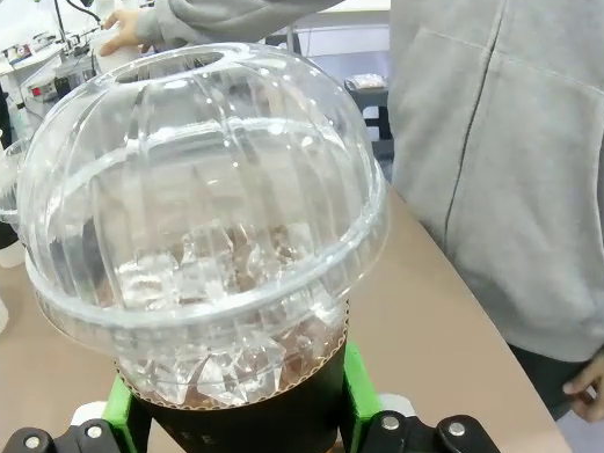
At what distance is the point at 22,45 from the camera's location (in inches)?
73.60

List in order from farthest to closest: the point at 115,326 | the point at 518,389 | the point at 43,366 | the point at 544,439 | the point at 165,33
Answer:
the point at 165,33 > the point at 43,366 > the point at 518,389 > the point at 544,439 > the point at 115,326

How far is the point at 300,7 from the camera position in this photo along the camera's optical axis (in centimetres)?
51.9

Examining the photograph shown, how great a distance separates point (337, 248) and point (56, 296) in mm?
57

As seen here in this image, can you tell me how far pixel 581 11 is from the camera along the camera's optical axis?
0.229 meters

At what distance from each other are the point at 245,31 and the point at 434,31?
28.8 centimetres

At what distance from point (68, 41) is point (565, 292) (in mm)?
2831

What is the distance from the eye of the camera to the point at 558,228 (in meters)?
0.307

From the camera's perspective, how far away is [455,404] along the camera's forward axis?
273mm

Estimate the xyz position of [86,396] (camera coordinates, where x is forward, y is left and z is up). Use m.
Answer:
(0.291, 0.175, -0.139)

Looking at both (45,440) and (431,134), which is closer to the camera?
(45,440)

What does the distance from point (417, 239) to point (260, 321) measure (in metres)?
0.366

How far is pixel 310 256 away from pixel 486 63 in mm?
320

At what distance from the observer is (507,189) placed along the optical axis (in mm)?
340

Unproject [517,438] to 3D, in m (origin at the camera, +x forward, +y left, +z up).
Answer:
(0.242, -0.153, -0.148)

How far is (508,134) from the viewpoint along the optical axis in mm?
321

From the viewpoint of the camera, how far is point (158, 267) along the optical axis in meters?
0.076

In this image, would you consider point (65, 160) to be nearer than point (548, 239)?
Yes

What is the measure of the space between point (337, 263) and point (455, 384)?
10.10 inches

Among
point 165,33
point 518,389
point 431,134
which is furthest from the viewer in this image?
point 165,33

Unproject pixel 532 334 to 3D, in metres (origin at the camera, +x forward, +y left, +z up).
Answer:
(0.373, -0.235, -0.108)

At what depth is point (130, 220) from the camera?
0.076 metres

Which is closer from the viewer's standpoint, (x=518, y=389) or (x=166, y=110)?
(x=166, y=110)
